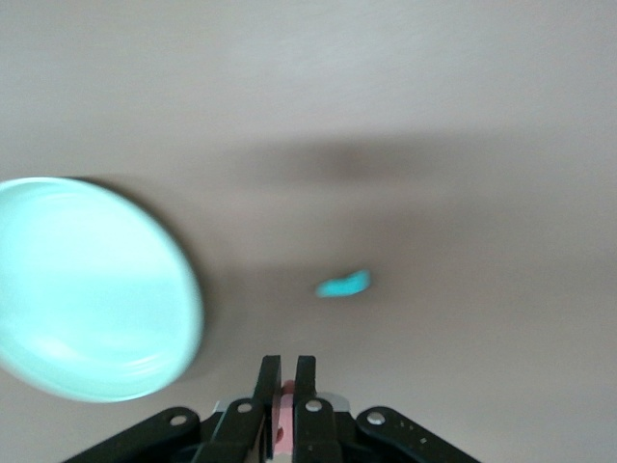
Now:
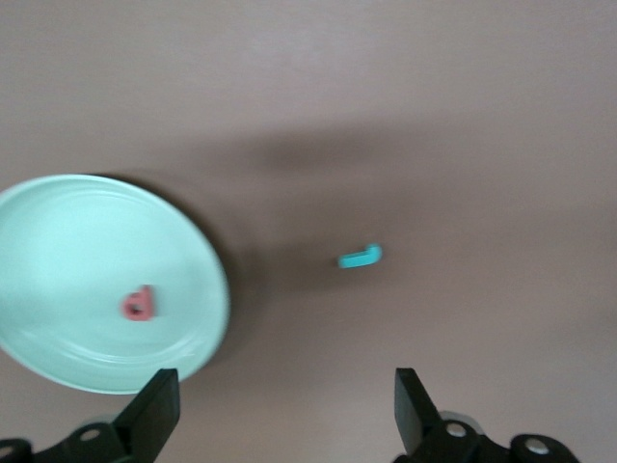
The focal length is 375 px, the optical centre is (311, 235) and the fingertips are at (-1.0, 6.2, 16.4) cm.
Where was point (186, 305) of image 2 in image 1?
[156, 321]
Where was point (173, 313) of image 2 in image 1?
[144, 326]
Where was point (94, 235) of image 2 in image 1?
[72, 240]
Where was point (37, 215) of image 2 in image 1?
[17, 215]
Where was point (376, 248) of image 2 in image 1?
[363, 276]
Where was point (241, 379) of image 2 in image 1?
[212, 400]
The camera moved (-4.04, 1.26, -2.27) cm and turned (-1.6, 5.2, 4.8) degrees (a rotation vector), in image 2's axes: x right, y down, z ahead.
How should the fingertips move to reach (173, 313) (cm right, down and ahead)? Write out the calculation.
In image 1: (144, 326)
Lens distortion: small
Corrected for the turn = (144, 326) rotated by (1.6, -5.2, -4.8) degrees = (111, 334)
Parallax in x = 111 - 173 = -62 px
Pixels from centre = 111 - 311 = -200 px
Depth = (focal length * move right - pixels from centre * move ahead) / parallax = (375 * (-4.04) - (-200) * (-2.27)) / (-62) = (-1515 - 454) / (-62) = -1969 / (-62) = 31.8 cm
Right of the camera = (x - centre x) * depth / focal length = (173 - 311) * 31.8 / 375 = -11.7 cm
Down from the camera = (y - centre y) * depth / focal length = (313 - 235) * 31.8 / 375 = 6.6 cm
From the fingertips = (right, down, depth) - fingertips = (-11.7, 6.6, 31.8) - (-1.0, 6.2, 16.4) = (-10.7, 0.4, 15.4) cm
Between the fingers? no
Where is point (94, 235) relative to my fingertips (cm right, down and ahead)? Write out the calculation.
In image 1: (72, 240)
Lens distortion: small
Corrected for the turn = (72, 240) rotated by (1.6, -5.2, -4.8) degrees = (22, 252)
Parallax in x = 22 - 94 = -72 px
Pixels from centre = 22 - 311 = -289 px
Depth = (focal length * move right - pixels from centre * move ahead) / parallax = (375 * (-4.04) - (-289) * (-2.27)) / (-72) = (-1515 - 656.03) / (-72) = -2171.03 / (-72) = 30.2 cm
Right of the camera ~ -17.6 cm
Down from the camera ~ 0.0 cm
From the fingertips = (right, down, depth) - fingertips = (-17.6, 0.0, 30.2) - (-1.0, 6.2, 16.4) = (-16.6, -6.2, 13.8) cm
Between the fingers? no
